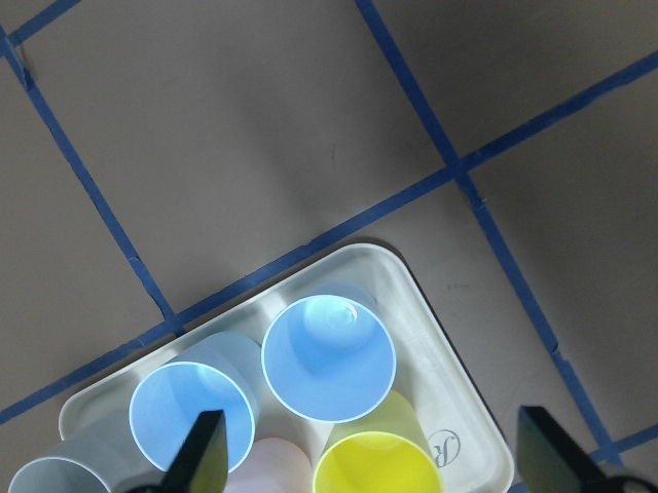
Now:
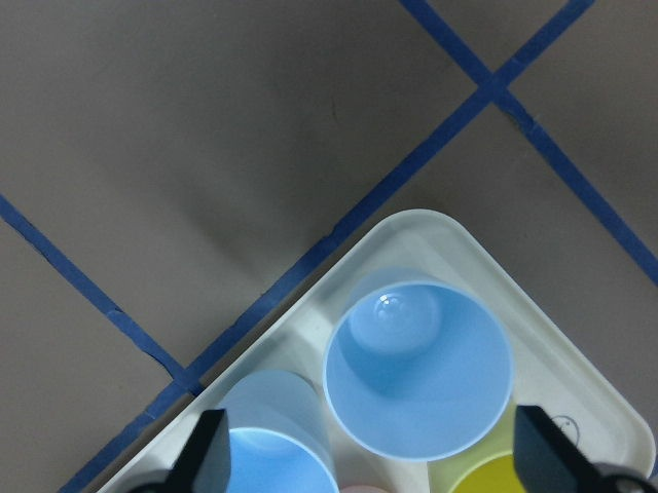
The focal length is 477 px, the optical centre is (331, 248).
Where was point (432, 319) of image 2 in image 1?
[365, 329]
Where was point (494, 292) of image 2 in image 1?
[419, 321]
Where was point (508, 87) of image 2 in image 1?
[468, 172]
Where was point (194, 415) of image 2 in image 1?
[173, 351]
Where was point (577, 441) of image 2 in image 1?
[457, 452]
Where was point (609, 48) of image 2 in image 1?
[553, 162]
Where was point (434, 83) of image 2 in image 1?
[413, 154]
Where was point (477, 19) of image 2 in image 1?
[458, 115]
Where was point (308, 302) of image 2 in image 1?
[277, 291]
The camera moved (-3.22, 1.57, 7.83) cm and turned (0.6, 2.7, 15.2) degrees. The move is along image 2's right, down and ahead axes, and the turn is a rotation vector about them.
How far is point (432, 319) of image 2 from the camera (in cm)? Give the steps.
Same point in image 1: (365, 329)
Lens distortion: small
With the camera's turn undone = (365, 329) rotated by (-0.6, -2.7, -15.2) degrees = (363, 325)
Shift in x = 363 - 432 = -69 px
Pixels from centre = 363 - 331 = 32 px
Depth = (focal length × move right - pixels from centre × move ahead) / shift = (477 × (-3.22) - 32 × 7.83) / (-69) = (-1535.94 - 250.56) / (-69) = -1786.5 / (-69) = 25.9 cm
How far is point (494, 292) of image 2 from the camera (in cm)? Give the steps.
Same point in image 1: (419, 321)
Lens distortion: small
With the camera's turn undone = (419, 321) rotated by (-0.6, -2.7, -15.2) degrees = (413, 303)
Shift in x = 413 - 494 = -81 px
Pixels from centre = 413 - 331 = 82 px
Depth = (focal length × move right - pixels from centre × move ahead) / shift = (477 × (-3.22) - 82 × 7.83) / (-81) = (-1535.94 - 642.06) / (-81) = -2178 / (-81) = 26.9 cm
